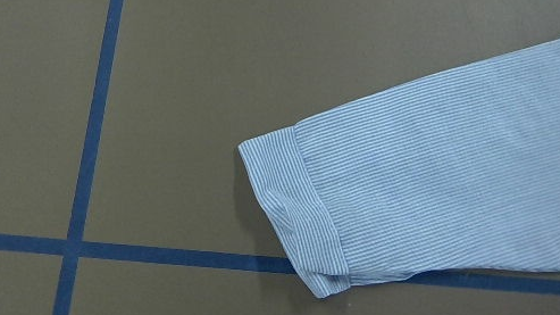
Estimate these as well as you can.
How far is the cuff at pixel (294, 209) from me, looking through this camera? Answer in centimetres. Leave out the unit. 35.2
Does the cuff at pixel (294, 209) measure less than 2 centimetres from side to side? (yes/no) no
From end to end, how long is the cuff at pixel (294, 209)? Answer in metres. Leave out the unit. 0.113
